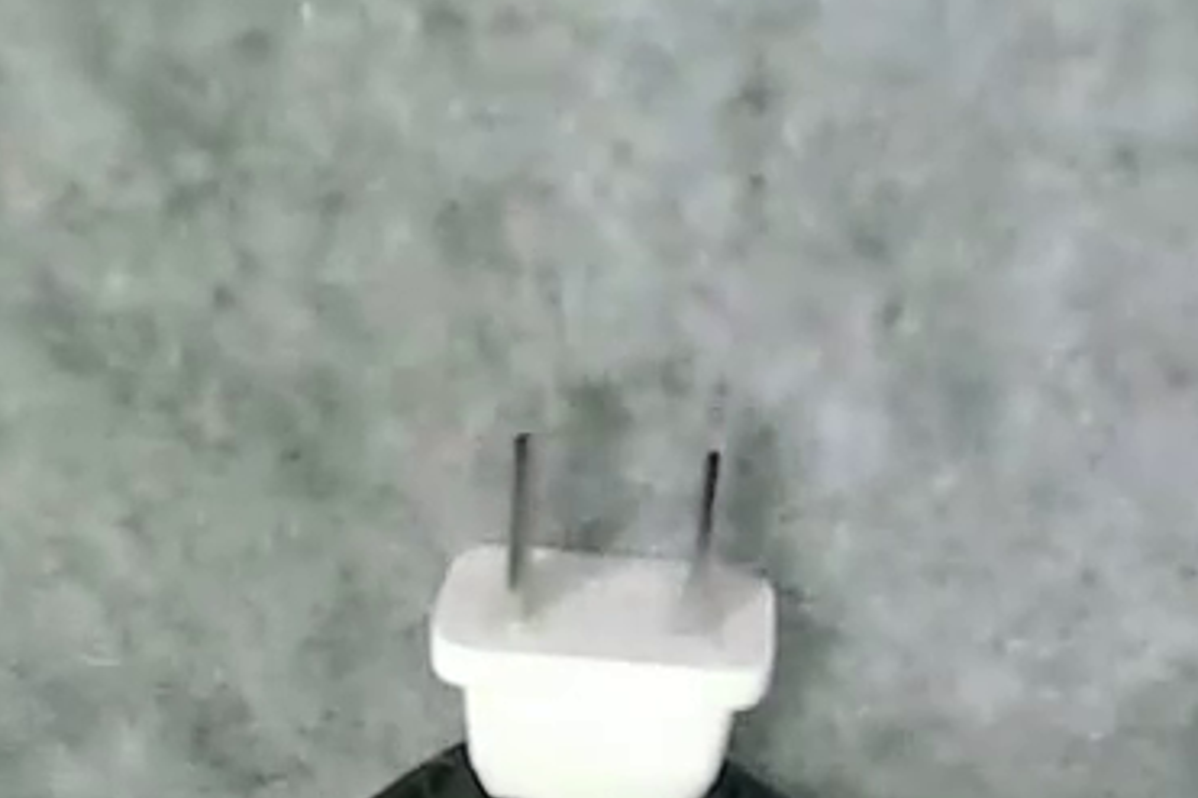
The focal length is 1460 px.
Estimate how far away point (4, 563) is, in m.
0.127
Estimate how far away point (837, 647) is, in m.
0.126
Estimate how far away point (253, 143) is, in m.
0.111
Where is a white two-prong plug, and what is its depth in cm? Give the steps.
Position in the image: (608, 673)
Endpoints: (434, 636), (721, 762)
Apparent size = √((721 - 434)² + (762 - 636)²) = 313 px
Actual size ≈ 2.4 cm
Depth = focal length × actual size / apparent size = 1460 × 2.4 / 313 = 11.2 cm
